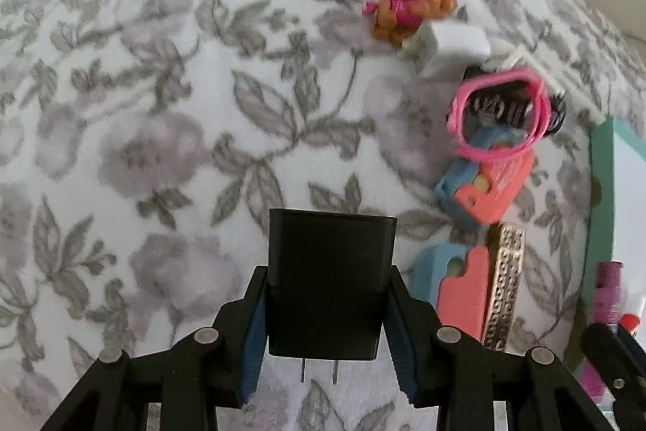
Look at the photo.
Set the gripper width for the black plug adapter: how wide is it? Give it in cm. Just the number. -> 3.9
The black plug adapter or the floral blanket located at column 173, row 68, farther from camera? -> floral blanket
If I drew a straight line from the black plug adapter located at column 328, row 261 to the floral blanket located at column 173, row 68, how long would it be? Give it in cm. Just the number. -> 17.3
